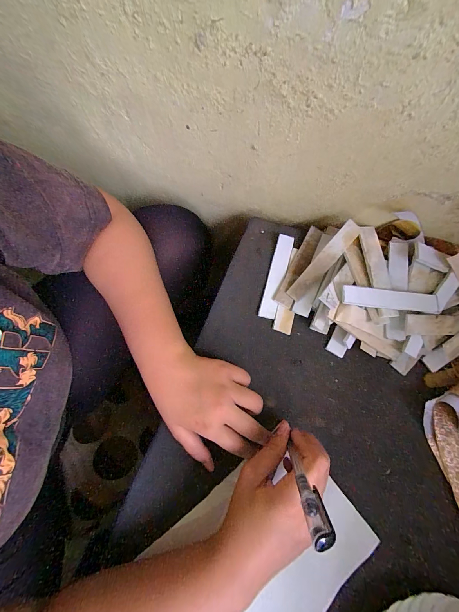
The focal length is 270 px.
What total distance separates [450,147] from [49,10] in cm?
33.2

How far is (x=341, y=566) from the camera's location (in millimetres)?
267

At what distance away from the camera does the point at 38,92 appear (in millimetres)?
311

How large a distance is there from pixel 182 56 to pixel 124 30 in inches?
1.91

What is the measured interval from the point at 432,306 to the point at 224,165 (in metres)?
0.274

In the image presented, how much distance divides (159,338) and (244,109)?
22.5 cm

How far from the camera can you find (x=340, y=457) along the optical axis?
0.298 metres

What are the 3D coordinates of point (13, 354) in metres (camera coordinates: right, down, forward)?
(-0.195, 0.044, 0.242)

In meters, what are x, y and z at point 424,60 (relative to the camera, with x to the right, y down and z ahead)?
(0.115, -0.145, 0.158)

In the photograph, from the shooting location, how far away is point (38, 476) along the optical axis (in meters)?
0.270

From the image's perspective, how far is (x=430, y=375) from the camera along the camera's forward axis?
31.0 centimetres

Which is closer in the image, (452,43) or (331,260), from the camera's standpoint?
(452,43)

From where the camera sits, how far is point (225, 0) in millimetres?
167

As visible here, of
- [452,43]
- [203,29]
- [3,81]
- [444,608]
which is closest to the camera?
[452,43]

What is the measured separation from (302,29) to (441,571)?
0.468 m

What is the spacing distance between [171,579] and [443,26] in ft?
1.377

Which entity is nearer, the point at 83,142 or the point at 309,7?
the point at 309,7

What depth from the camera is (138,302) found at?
0.943ft

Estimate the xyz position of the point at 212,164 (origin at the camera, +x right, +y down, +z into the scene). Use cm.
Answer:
(-2.1, -16.7, 31.7)

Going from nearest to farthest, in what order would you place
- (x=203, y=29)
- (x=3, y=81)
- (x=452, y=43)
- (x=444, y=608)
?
(x=452, y=43), (x=203, y=29), (x=444, y=608), (x=3, y=81)

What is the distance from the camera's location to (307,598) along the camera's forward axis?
0.264 meters

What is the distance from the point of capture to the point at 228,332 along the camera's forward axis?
31.5 cm
